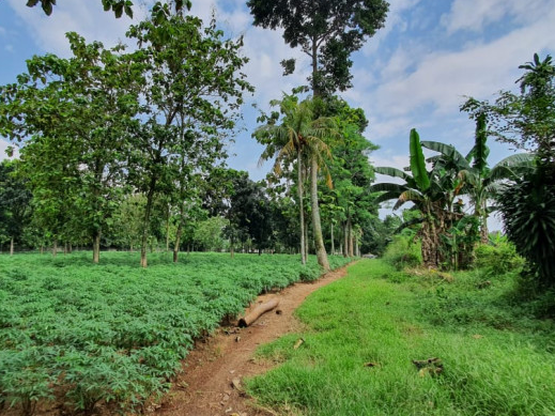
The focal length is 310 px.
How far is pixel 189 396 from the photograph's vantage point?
3563 mm

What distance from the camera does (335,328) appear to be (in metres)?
5.59

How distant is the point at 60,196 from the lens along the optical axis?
11.4m

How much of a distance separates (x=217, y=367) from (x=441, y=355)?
114 inches

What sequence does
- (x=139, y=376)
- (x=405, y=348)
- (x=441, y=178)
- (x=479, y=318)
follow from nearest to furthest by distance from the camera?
(x=139, y=376), (x=405, y=348), (x=479, y=318), (x=441, y=178)

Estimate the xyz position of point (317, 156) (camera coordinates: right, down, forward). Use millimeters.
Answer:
(1734, -2442, 14788)

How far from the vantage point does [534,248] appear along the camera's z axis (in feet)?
21.1

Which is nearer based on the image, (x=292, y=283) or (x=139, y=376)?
(x=139, y=376)

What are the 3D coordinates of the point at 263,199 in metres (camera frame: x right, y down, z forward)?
(-1.43, -0.79, 26.98)

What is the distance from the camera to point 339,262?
67.4ft

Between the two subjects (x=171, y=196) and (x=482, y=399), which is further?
(x=171, y=196)

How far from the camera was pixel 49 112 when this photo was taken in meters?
10.2

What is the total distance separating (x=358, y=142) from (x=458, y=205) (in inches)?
458

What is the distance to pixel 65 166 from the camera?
11.3 meters

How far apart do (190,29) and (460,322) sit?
12.6 m

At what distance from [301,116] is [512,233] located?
975cm

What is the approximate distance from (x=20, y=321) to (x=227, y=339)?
3206 mm

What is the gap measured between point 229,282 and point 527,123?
6.58 metres

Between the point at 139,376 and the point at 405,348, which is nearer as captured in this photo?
the point at 139,376

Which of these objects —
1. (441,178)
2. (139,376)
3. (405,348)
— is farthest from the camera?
(441,178)

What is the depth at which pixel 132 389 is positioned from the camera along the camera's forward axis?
2.76 m

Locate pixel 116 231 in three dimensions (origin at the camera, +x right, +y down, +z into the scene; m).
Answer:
(-10.95, 1.55, 19.83)

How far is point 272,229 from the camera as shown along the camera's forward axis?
29.8 meters
